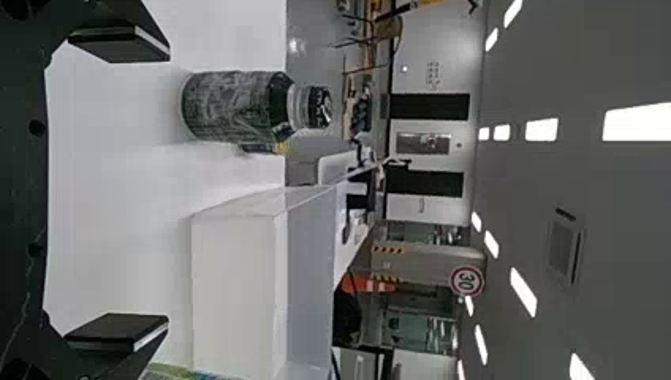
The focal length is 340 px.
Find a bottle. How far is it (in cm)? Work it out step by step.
Pixel: (246, 106)
Edge pixels: (182, 108), (331, 108)
Span in pixels = 331 − 182 = 149 px
True span ≈ 13.5 cm
Distance = focal length × true span ÷ span in pixels = 340 × 13.5 ÷ 149 = 30.8 cm
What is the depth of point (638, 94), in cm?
274.0
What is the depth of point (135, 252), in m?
0.273
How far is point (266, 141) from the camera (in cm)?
32.2
